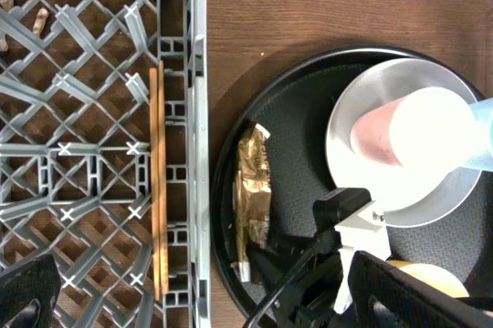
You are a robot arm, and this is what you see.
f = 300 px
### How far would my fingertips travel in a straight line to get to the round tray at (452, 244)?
~40.1 centimetres

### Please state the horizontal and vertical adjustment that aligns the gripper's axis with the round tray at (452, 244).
29.9 centimetres to the right / 17.1 centimetres down

